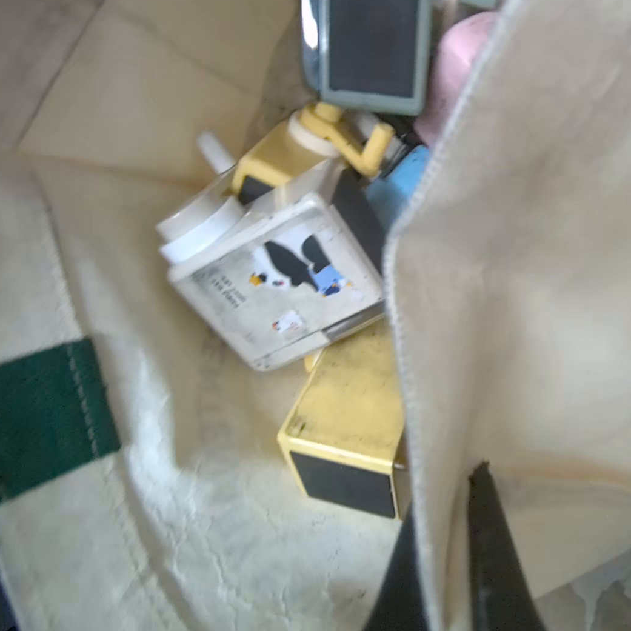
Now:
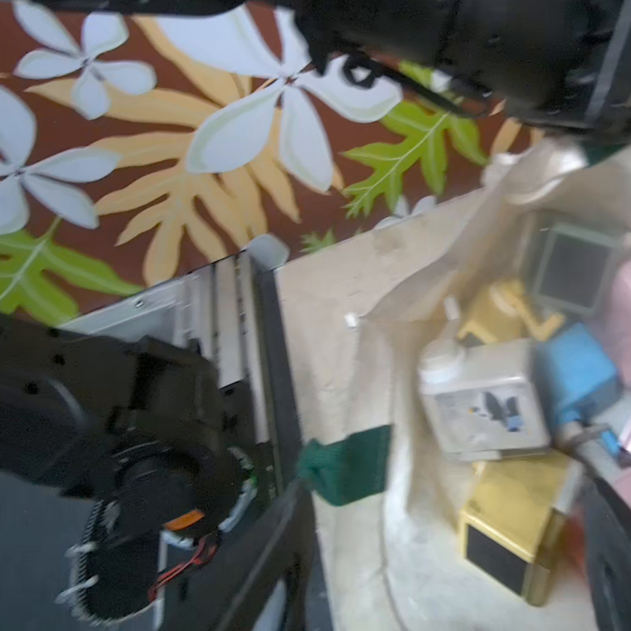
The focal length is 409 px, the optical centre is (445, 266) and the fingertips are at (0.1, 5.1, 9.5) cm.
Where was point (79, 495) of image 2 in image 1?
out of view
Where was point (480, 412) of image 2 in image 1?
[271, 280]
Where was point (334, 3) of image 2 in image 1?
out of view
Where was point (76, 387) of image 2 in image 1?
out of view
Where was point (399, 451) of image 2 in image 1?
[135, 377]
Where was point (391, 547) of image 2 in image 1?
[169, 527]
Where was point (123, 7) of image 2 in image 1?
out of view
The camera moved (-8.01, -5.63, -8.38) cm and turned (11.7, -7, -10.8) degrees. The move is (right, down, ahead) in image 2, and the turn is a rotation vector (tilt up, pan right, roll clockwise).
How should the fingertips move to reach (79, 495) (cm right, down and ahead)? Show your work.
Match in image 1: out of view, so can't triangulate
Depth ≈ 22.8 cm
Right of the camera ≈ -20.5 cm
Down from the camera ≈ 12.0 cm
Offset = (right, down, depth) − fingertips = (-20.5, 12.0, 22.8) − (0.1, 5.1, 9.5) = (-20.6, 6.9, 13.3) cm
Between the fingers? no
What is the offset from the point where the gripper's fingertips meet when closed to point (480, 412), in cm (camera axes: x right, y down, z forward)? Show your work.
Match in image 1: (271, 280)
Lens distortion: small
Without the rotation = (271, 280) rotated by (-11.7, 7, 10.8) degrees = (317, 335)
Shift in x = 317 − 480 = -163 px
Pixels from centre = 317 − 445 = -128 px
Depth = (focal length × move right − pixels from centre × move ahead) / shift = (409 × (-8.01) − (-128) × (-8.38)) / (-163) = (-3276.09 − 1072.64) / (-163) = -4348.73 / (-163) = 26.7 cm
Right of the camera ≈ 2.3 cm
Down from the camera ≈ 8.9 cm
Offset = (right, down, depth) − fingertips = (2.3, 8.9, 26.7) − (0.1, 5.1, 9.5) = (2.2, 3.8, 17.2) cm
Between the fingers? no
